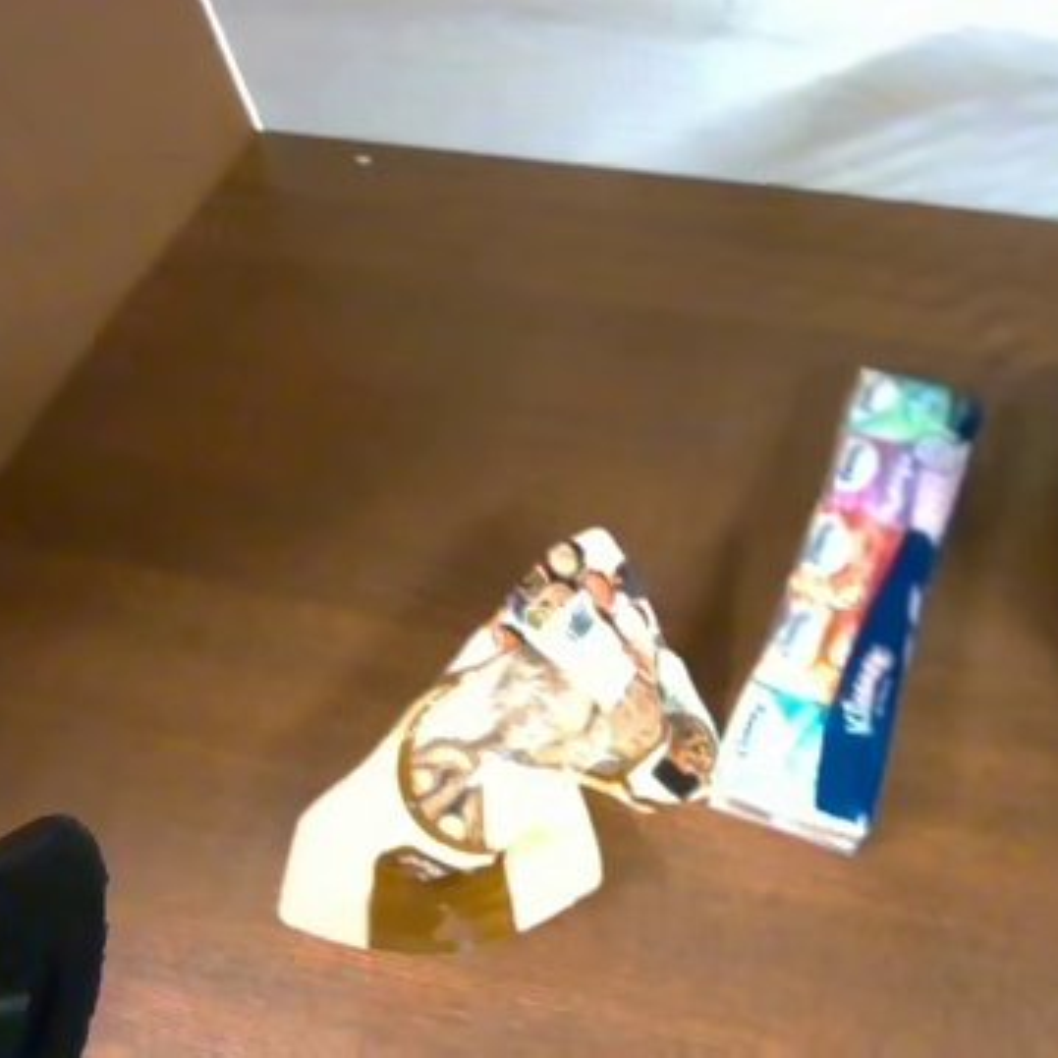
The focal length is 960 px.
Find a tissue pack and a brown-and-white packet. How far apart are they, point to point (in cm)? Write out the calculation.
Tissue pack: pixel (864, 599), depth ~ 47.3 cm
Brown-and-white packet: pixel (514, 747), depth ~ 45.0 cm
Gap in the image plane ~ 18.2 cm
Depth gap = 47.3 - 45.0 = 2.3 cm
Distance = sqrt(gap in the image plane**2 + depth gap**2) = sqrt(18.2**2 + 2.3**2) = 18.3 cm
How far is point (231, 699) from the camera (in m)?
0.52
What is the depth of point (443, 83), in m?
0.73
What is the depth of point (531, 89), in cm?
72.2
